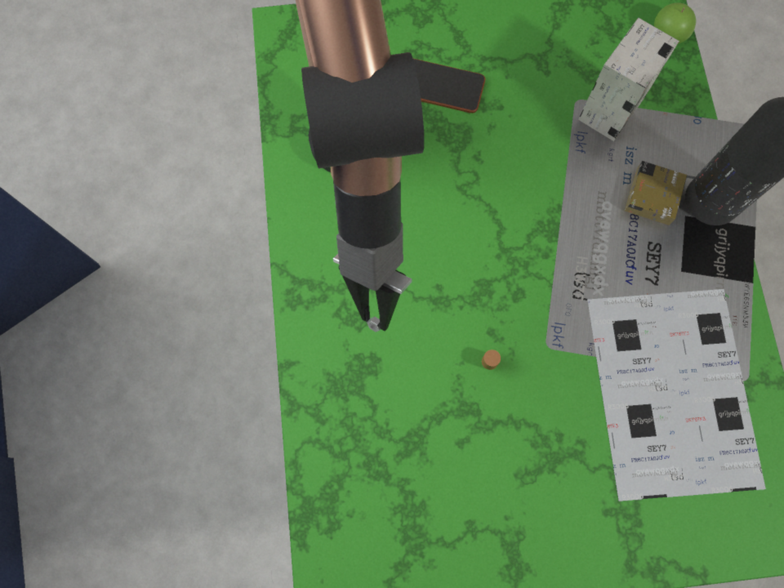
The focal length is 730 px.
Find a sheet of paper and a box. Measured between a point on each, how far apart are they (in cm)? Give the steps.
Sheet of paper: at (674, 395), depth: about 106.8 cm
Box: at (656, 193), depth: about 112.5 cm
Offset across the image: about 30.6 cm
Depth offset = 112.5 - 106.8 = 5.7 cm
Straight-line distance = sqrt(offset across the image^2 + depth offset^2) = sqrt(30.6^2 + 5.7^2) = 31.1 cm
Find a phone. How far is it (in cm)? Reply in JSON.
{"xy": [449, 86], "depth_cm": 120.2}
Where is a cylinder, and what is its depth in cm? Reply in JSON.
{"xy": [491, 359], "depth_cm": 105.5}
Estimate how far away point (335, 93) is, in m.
0.603
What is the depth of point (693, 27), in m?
1.186
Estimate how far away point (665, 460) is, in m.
1.043
